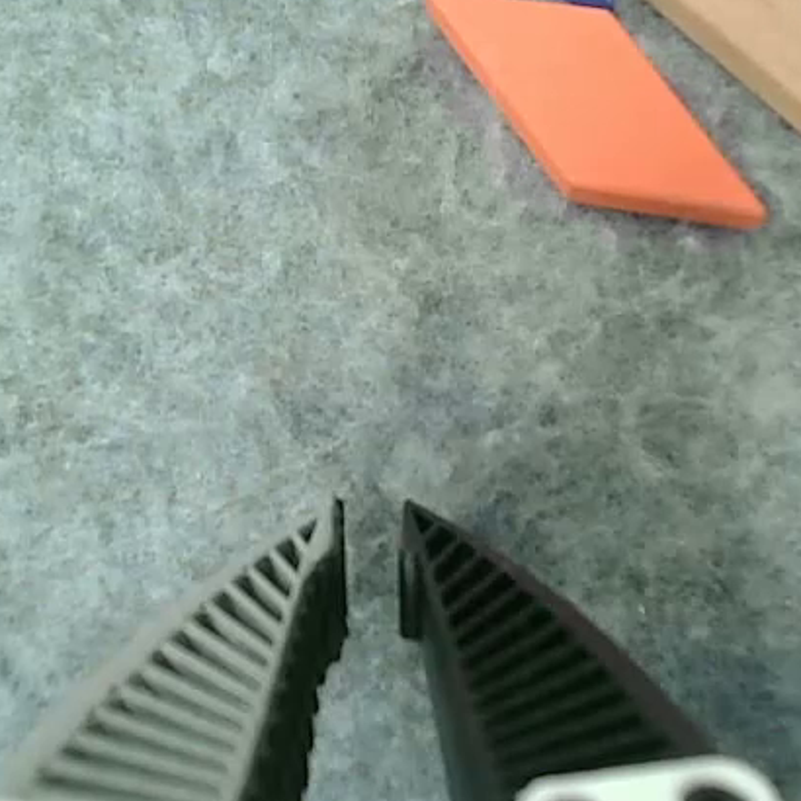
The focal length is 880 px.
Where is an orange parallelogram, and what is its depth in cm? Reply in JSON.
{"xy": [598, 104], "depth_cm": 15.4}
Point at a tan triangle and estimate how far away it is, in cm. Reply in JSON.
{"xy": [755, 28], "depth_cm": 15.9}
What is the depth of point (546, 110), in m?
0.155
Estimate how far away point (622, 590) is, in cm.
14.1
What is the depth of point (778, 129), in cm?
15.9
